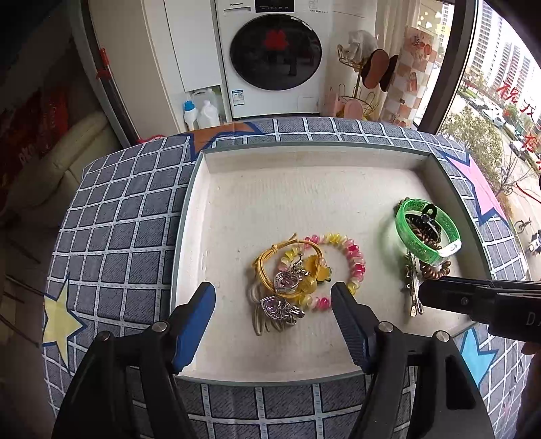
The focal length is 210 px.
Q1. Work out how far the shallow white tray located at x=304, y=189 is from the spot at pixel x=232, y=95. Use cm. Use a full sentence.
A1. distance from the shallow white tray located at x=304, y=189 to the spot at pixel x=232, y=95 is roughly 117.2 cm

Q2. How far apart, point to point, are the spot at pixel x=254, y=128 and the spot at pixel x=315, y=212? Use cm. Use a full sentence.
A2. The distance separating the spot at pixel x=254, y=128 and the spot at pixel x=315, y=212 is roughly 15.6 cm.

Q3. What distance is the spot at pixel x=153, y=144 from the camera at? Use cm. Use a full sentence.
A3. From the lens, the spot at pixel x=153, y=144 is about 26.9 cm away.

